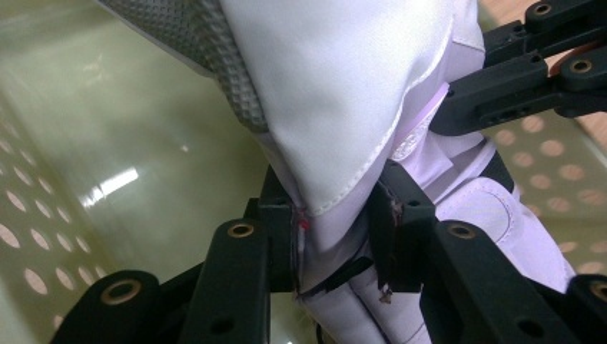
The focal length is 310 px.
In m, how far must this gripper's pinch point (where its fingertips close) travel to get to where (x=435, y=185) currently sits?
0.040

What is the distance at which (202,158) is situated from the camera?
0.171 m

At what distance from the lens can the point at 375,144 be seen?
0.239 ft

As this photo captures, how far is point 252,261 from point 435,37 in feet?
0.249

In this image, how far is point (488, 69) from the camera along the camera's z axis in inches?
4.23

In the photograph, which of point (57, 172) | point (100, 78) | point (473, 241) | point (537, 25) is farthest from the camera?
point (100, 78)

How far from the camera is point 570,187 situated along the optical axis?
15.8 cm

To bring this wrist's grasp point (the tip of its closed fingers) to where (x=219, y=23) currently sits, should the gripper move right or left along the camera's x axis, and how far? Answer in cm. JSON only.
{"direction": "left", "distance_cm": 2.7}

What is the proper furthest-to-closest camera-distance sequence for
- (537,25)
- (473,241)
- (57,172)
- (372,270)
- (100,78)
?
(100,78), (57,172), (537,25), (372,270), (473,241)

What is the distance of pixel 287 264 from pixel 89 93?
0.154 meters

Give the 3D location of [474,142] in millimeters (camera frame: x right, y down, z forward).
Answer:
(68, -12, 123)

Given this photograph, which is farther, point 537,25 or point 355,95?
point 537,25

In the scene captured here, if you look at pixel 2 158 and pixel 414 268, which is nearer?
pixel 414 268

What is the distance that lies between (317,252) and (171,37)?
0.064 metres

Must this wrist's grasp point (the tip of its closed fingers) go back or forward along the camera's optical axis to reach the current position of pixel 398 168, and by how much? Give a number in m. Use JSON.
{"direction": "back", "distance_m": 0.022}

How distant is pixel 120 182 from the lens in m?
0.155

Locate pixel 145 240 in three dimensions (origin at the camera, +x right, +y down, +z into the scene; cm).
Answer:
(-7.7, 3.3, 15.1)

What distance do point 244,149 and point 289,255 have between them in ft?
0.356

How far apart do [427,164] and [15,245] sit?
0.439 feet

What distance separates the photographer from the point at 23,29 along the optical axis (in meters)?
0.164

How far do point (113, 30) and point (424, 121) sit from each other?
0.593 feet

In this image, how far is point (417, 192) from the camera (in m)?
0.078

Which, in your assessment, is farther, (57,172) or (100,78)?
(100,78)

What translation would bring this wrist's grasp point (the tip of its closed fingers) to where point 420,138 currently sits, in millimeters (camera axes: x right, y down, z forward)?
(30, -19, -7)

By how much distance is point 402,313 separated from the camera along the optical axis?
0.082 metres

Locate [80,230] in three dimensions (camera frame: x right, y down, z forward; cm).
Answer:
(-9.7, 2.5, 13.4)

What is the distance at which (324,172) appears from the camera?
74 millimetres
